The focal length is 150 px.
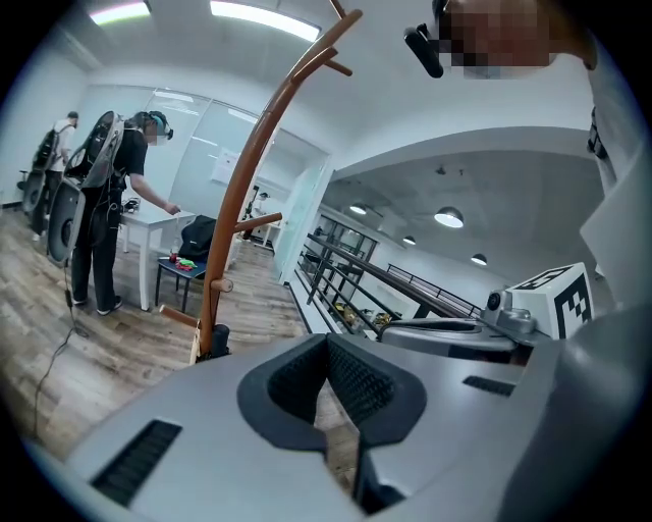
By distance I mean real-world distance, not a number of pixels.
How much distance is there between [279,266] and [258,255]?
124.9 centimetres

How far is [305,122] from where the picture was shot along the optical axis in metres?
2.082

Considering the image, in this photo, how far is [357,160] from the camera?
2.028 m

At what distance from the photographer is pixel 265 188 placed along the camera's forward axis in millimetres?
4868

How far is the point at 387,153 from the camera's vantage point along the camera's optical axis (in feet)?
4.951

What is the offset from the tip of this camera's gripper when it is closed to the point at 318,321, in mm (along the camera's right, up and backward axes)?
(-99, -773, -1797)

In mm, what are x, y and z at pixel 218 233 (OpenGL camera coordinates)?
(-176, 40, -222)

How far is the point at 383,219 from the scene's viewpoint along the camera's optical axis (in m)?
5.504

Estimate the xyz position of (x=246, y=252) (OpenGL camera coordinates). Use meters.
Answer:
(-2.024, 0.146, -3.672)

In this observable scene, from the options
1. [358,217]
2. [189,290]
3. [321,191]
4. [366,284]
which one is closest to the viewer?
[189,290]

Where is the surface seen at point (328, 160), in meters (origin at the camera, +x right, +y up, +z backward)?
(0.056, 1.719, -2.445)

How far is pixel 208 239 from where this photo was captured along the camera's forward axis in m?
1.295

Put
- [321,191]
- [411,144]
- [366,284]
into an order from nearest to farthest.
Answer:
[411,144], [321,191], [366,284]

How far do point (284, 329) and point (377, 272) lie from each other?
46.68 inches

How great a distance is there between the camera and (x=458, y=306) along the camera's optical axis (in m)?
4.912

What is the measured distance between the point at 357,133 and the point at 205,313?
325.8cm

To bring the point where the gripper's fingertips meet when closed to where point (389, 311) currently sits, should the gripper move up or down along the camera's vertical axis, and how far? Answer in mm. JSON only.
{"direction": "down", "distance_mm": 366}

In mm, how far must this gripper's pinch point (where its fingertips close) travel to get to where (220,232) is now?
232

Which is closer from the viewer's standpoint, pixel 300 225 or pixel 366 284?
pixel 300 225

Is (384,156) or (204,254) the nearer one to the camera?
(204,254)

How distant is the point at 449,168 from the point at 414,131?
1.943 meters

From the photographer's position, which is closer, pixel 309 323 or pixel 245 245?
pixel 309 323

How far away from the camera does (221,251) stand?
233 mm

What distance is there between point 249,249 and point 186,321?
4244 mm

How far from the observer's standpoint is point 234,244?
7.942 ft

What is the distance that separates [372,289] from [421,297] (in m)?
7.403

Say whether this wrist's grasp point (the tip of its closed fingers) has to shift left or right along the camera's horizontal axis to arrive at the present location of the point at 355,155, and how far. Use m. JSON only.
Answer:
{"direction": "right", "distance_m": 0.458}
